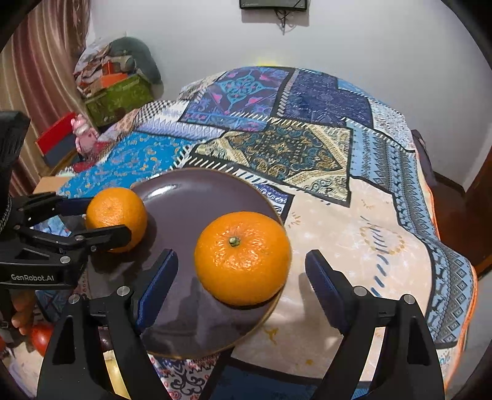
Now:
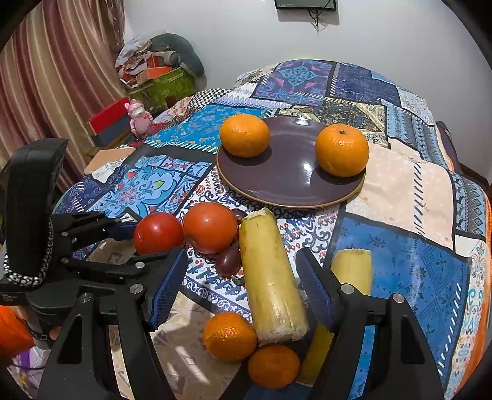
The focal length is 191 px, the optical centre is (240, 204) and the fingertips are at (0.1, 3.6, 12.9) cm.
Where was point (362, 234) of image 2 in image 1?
[250, 386]
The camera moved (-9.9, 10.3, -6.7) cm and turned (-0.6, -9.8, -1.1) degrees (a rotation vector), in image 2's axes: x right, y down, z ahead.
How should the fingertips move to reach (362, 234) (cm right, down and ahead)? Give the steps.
In image 1: (250, 386)
Lens distortion: too large to triangulate
Estimated depth ≈ 15.7 cm
Right of the camera ≈ 11.9 cm
Down from the camera ≈ 2.9 cm
From the fingertips = (right, down, depth) − fingertips = (11.9, 2.9, 15.7) − (0.1, 3.6, 12.9) = (11.8, -0.7, 2.8) cm
Would the fingertips close on that exact spot? no
